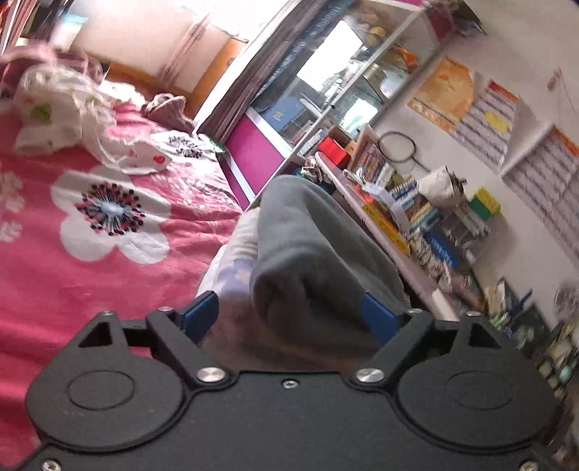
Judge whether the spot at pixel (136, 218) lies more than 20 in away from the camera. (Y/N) N
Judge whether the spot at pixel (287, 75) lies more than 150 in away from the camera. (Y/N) N
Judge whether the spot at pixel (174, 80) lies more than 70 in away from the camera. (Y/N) Y
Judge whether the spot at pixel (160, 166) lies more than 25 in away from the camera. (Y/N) N
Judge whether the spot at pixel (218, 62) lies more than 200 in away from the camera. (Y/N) N
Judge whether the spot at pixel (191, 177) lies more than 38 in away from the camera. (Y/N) N
